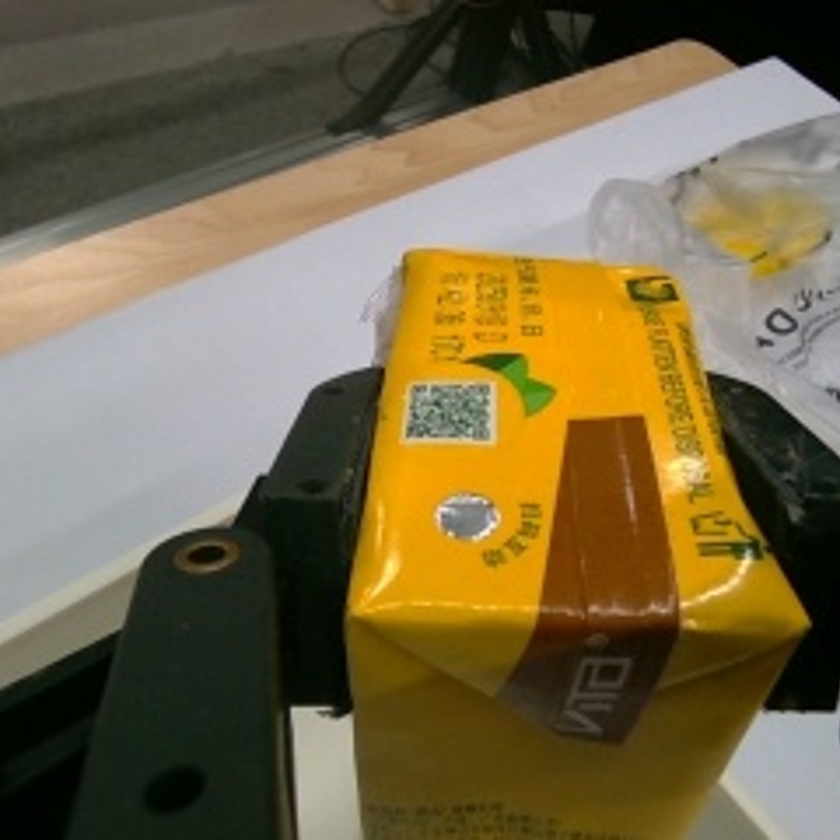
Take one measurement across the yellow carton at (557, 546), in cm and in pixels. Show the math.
Physical size ≈ 3.9 cm
Edge pixels: (358, 546), (764, 546)
Apparent size = 764 - 358 = 406 px
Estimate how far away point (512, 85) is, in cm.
173.2
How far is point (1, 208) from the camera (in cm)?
124.6
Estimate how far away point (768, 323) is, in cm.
40.2
